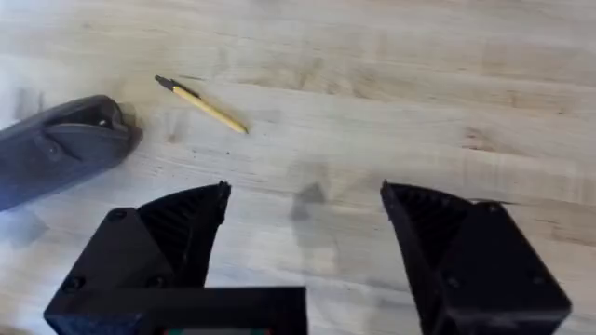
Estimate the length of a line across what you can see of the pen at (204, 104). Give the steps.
Actual size ≈ 14.9 cm
Opposite edges: (156, 75), (248, 131)
Apparent size = √((248 − 156)² + (131 − 75)²) = 108 px
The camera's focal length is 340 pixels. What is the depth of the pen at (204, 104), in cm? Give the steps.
Distance = focal length × actual size ÷ apparent size = 340 × 14.9 ÷ 108 = 46.9 cm
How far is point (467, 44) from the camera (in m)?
0.421
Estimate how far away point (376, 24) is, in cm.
43.4
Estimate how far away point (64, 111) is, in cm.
38.4
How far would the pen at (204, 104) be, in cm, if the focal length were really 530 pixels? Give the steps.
Distance = focal length × actual size ÷ apparent size = 530 × 14.9 ÷ 108 = 73.1 cm
